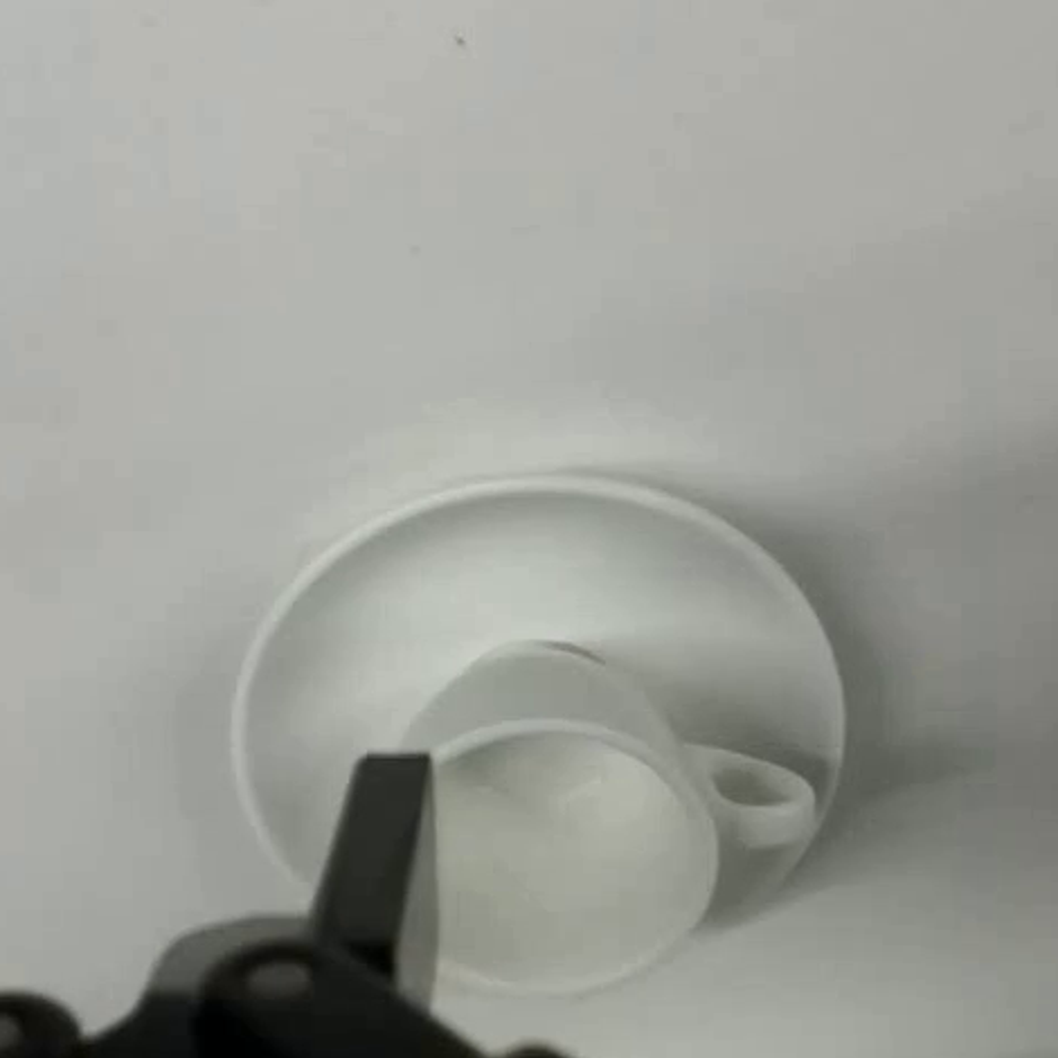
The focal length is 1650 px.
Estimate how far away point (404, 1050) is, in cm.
10.6
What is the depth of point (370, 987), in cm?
11.5
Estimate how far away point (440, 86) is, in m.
0.275
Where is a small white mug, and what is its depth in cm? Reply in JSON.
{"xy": [590, 807], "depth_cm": 32.8}
